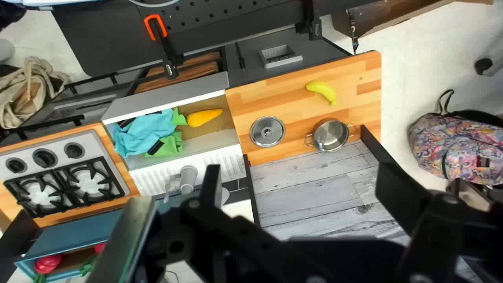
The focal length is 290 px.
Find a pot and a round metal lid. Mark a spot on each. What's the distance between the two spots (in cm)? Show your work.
Pot: at (331, 135), depth ≈ 82.9 cm
Round metal lid: at (268, 127), depth ≈ 80.1 cm
Gap in the image plane ≈ 18.4 cm
Depth gap = 82.9 − 80.1 = 2.8 cm
Distance = √(gap in the image plane² + depth gap²) = √(18.4² + 2.8²) = 18.6 cm
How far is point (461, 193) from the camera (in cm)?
144.0
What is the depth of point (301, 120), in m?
0.799
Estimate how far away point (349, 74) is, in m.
0.740
